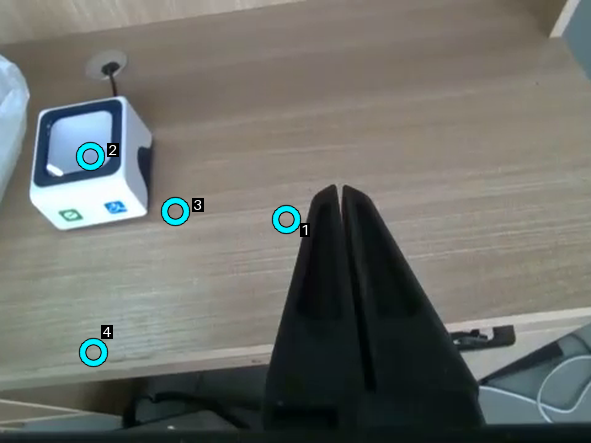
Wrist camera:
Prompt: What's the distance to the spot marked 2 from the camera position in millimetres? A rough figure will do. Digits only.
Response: 390

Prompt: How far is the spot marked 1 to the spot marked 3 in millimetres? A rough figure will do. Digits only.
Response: 113

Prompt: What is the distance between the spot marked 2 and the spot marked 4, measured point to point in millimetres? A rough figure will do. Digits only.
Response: 182

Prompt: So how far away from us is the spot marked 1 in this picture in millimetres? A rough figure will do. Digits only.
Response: 396

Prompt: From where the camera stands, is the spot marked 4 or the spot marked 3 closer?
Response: spot marked 4

